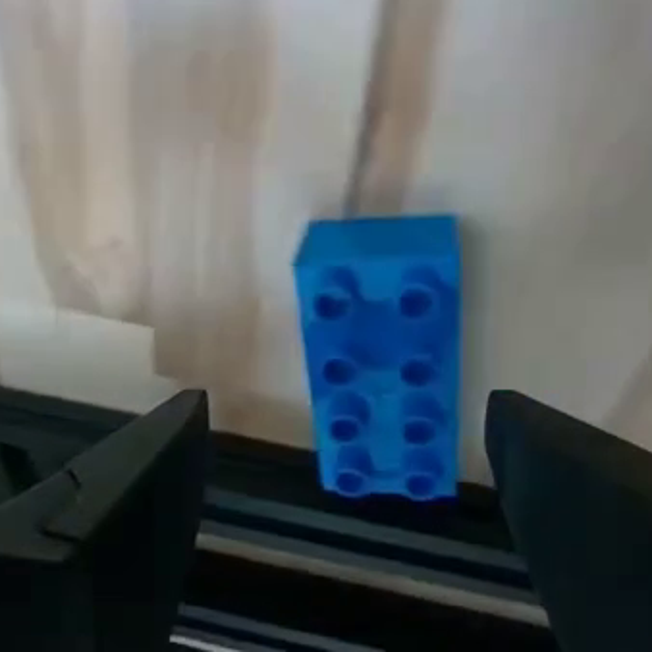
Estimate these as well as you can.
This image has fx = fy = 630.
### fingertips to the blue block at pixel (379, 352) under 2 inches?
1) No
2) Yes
2

